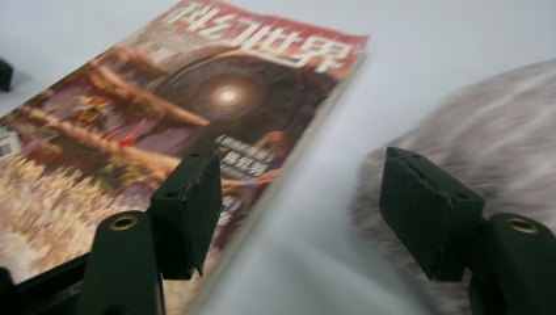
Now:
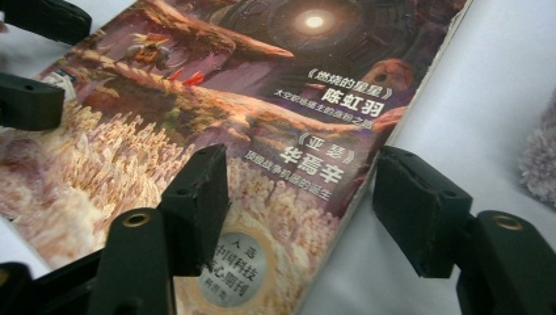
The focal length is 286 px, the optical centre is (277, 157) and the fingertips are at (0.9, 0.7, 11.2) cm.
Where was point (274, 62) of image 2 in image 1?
[193, 128]
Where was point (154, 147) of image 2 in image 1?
[88, 197]
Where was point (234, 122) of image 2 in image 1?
[155, 177]
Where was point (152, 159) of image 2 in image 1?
[86, 207]
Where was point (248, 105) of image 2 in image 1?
[168, 164]
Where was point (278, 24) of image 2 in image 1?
[200, 96]
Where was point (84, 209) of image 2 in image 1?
[22, 250]
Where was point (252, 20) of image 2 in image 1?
[180, 91]
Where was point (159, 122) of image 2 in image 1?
[95, 176]
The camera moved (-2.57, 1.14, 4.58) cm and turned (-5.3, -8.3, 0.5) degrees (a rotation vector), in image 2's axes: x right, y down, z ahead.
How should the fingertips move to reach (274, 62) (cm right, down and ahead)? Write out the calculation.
Same point in image 1: (193, 128)
Lens distortion: small
Corrected for the turn = (193, 128) rotated by (5.3, 8.3, -0.5) degrees = (235, 103)
Disparity in y = 103 - 62 = 41 px
Pixels from centre = 103 - 157 = -54 px
Depth = (focal length × move down - pixels from centre × move ahead) / disparity = (286 × 1.14 - (-54) × 4.58) / 41 = (326.04 - (-247.32)) / 41 = 573.36 / 41 = 14.0 cm
Right of the camera = (x - centre x) × depth / focal length = (274 - 277) × 14.0 / 286 = -0.1 cm
Down from the camera = (y - centre y) × depth / focal length = (62 - 157) × 14.0 / 286 = -4.7 cm
From the fingertips = (right, down, depth) - fingertips = (-0.1, -4.7, 14.0) - (0.9, 0.7, 11.2) = (-1.0, -5.4, 2.8) cm
Would closing now pinch that exact spot? no
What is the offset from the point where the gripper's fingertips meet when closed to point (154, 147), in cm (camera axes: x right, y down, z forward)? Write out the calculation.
Same point in image 1: (88, 197)
Lens distortion: small
Corrected for the turn = (88, 197) rotated by (5.3, 8.3, -0.5) degrees = (144, 170)
Disparity in y = 170 - 147 = 23 px
Pixels from centre = 170 - 157 = 13 px
Depth = (focal length × move down - pixels from centre × move ahead) / disparity = (286 × 1.14 - 13 × 4.58) / 23 = (326.04 - 59.54) / 23 = 266.5 / 23 = 11.6 cm
Right of the camera = (x - centre x) × depth / focal length = (154 - 277) × 11.6 / 286 = -5.0 cm
Down from the camera = (y - centre y) × depth / focal length = (147 - 157) × 11.6 / 286 = -0.4 cm
From the fingertips = (right, down, depth) - fingertips = (-5.0, -0.4, 11.6) - (0.9, 0.7, 11.2) = (-5.9, -1.1, 0.4) cm
Would closing now pinch that exact spot? no
